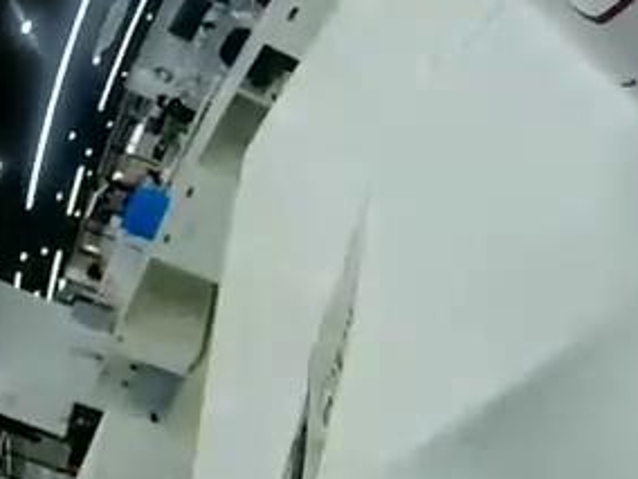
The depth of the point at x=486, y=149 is 27.3 cm.
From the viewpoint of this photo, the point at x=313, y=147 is 59.6 cm away.
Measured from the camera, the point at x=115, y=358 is 392.6 cm away.
